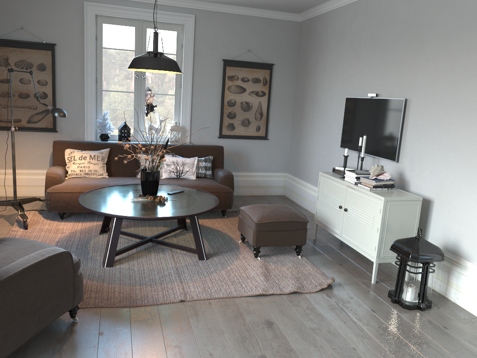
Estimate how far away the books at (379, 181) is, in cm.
375.0
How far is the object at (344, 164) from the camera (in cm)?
414.0
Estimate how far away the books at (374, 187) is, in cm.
377.2
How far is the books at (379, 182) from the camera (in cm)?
375.7
